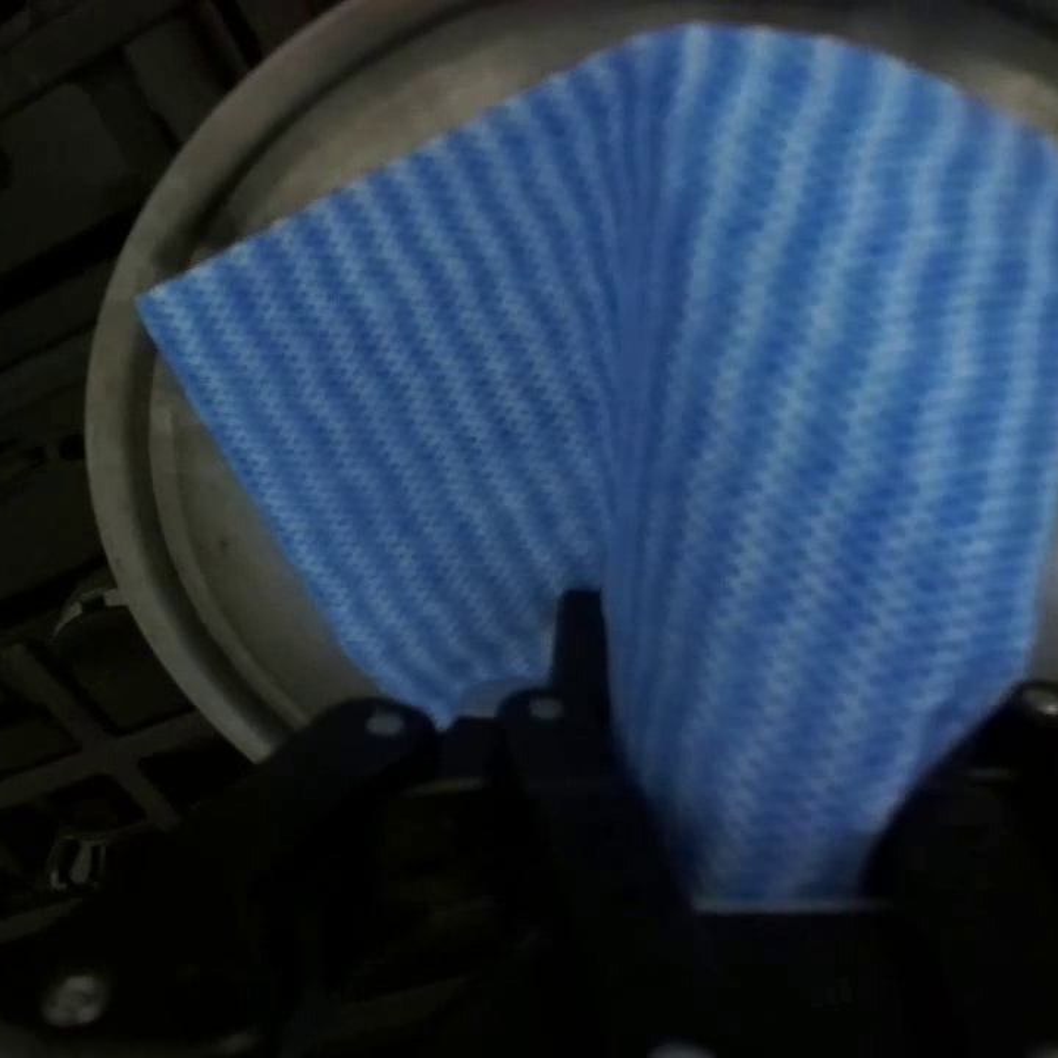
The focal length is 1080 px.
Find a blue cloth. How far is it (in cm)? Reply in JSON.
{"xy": [663, 354], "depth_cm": 12.7}
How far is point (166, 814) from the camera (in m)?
0.11
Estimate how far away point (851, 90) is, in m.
0.12
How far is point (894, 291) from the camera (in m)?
0.12
